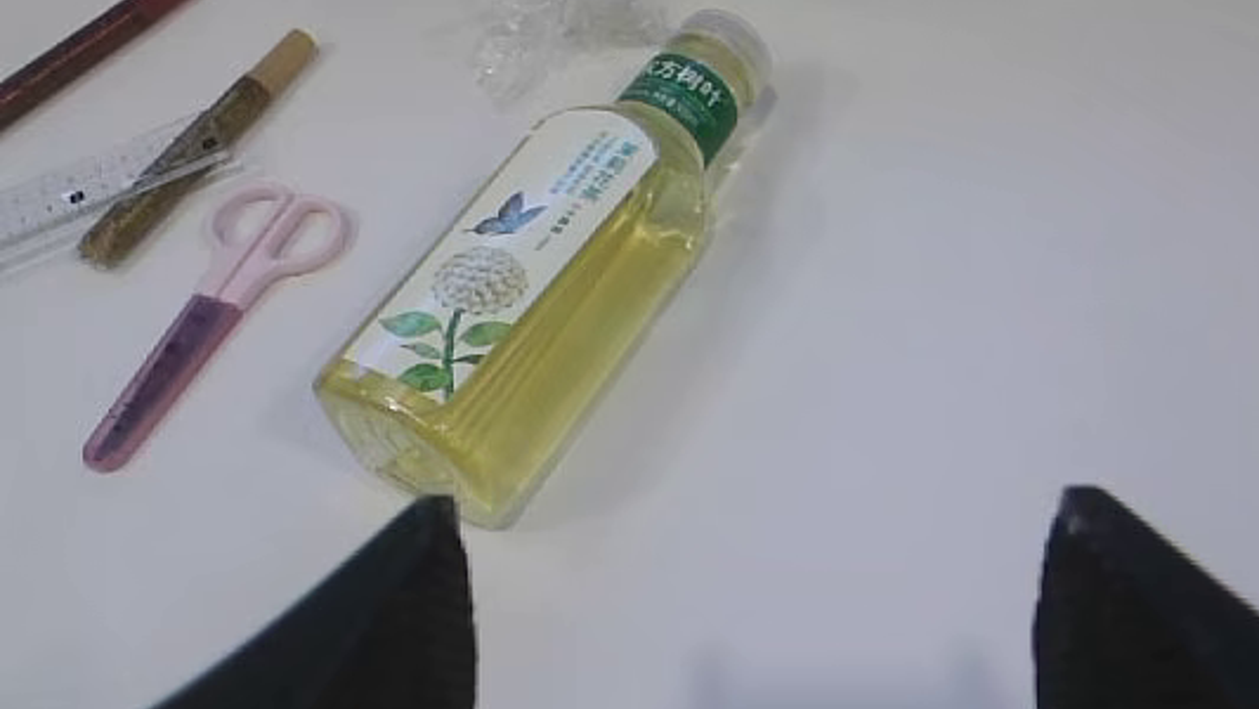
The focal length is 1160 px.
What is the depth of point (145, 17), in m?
0.511
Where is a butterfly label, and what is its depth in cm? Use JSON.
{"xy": [584, 159], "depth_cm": 37.3}
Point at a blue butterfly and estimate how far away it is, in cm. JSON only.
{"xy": [511, 218], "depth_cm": 35.9}
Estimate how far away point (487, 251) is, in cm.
35.1
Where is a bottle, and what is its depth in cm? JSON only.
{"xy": [459, 391], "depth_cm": 32.2}
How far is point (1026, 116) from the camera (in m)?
0.460
